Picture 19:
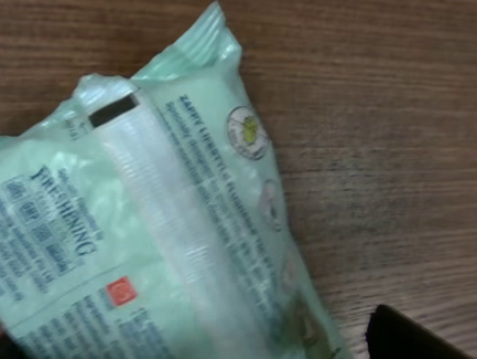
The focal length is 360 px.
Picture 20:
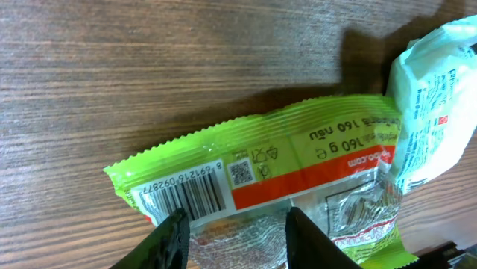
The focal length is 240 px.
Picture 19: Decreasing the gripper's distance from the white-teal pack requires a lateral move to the left.
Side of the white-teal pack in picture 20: right.
